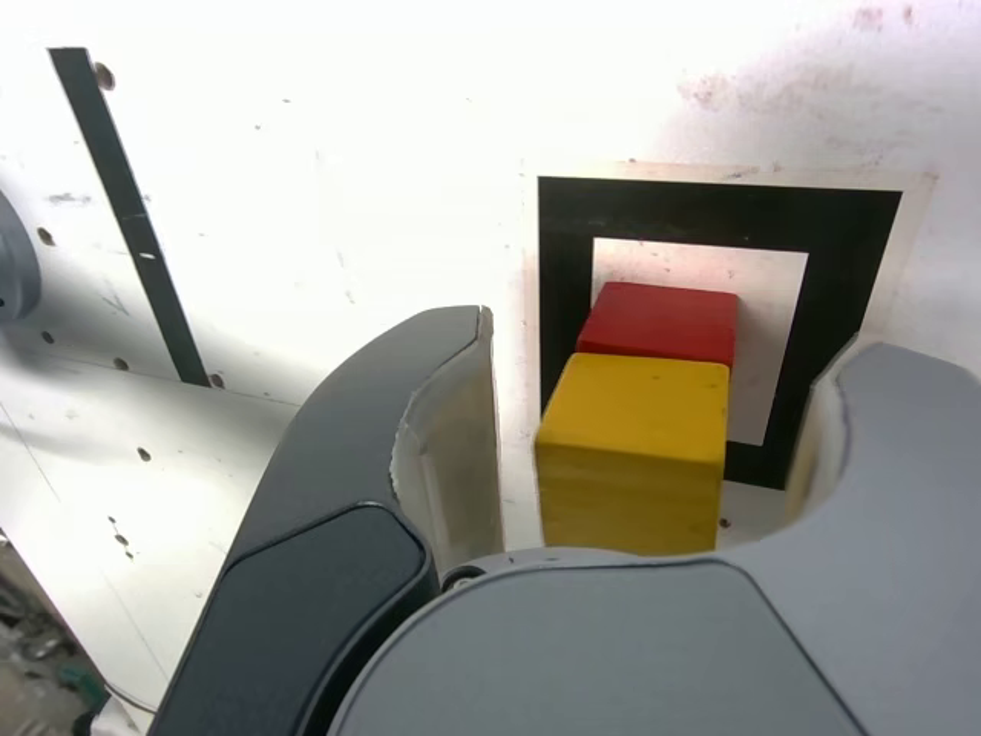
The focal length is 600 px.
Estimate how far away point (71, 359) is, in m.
0.327
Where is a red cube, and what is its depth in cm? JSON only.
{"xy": [661, 322], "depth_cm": 16.8}
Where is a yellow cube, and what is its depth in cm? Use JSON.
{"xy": [635, 443], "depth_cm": 12.7}
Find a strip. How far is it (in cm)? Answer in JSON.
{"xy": [123, 215], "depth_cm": 25.6}
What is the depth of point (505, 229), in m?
0.197
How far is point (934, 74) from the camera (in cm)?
13.8
